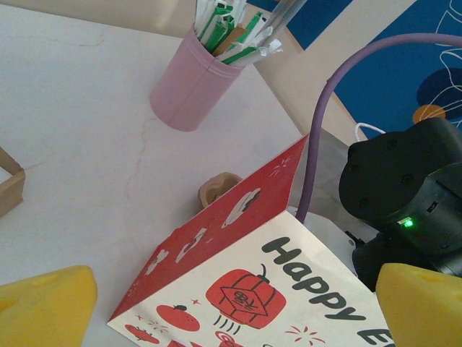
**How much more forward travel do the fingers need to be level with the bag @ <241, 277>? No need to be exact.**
The bag @ <241, 277>: 6 cm.

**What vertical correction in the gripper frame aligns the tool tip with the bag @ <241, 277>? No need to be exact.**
Go 6 cm down.

